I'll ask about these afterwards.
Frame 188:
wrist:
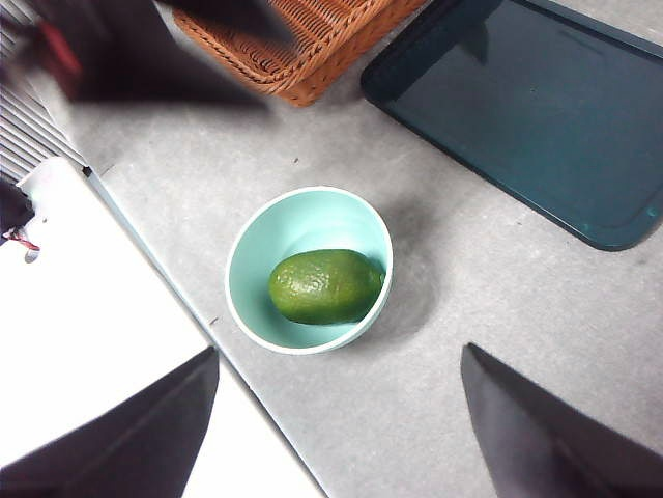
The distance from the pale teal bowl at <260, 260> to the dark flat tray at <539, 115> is 244 millimetres.
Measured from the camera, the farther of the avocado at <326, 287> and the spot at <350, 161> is the spot at <350, 161>.
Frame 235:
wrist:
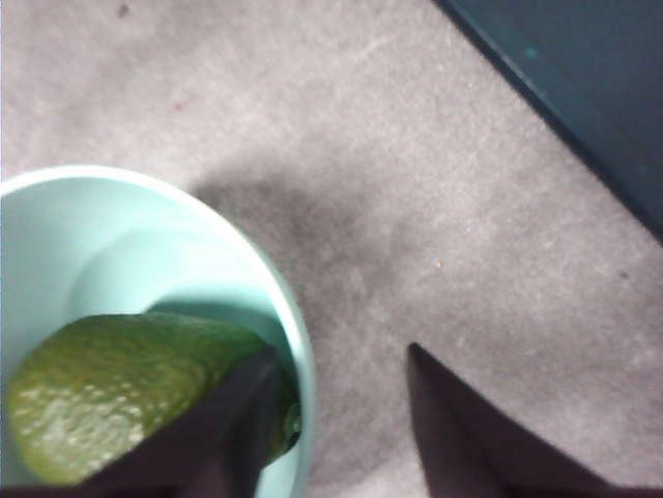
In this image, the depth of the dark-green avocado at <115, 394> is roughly 118 millimetres.
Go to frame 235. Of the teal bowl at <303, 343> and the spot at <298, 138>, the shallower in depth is the teal bowl at <303, 343>.
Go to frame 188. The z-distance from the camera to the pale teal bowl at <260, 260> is 352 millimetres.
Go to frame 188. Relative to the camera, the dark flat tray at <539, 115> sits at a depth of 368 millimetres.
